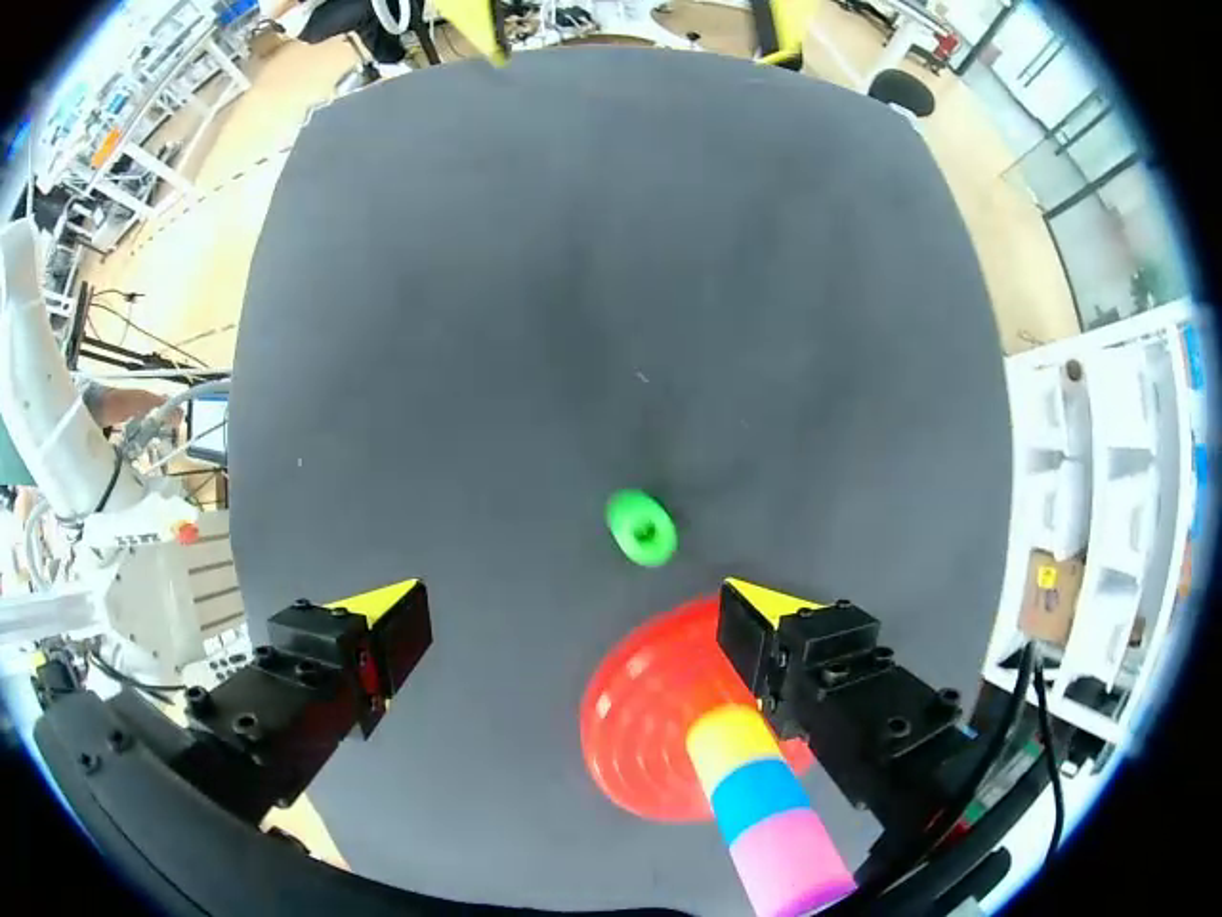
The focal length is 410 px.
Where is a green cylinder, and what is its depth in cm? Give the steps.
Location: (642, 530)
Edge pixels: (616, 544), (666, 511)
Apparent span = √((666 − 616)² + (544 − 511)²) = 60 px
Real span ≈ 2.4 cm
Depth = focal length × real span / apparent span = 410 × 2.4 / 60 = 16.4 cm
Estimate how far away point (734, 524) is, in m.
0.20
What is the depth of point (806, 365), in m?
0.21
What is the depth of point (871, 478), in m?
0.20
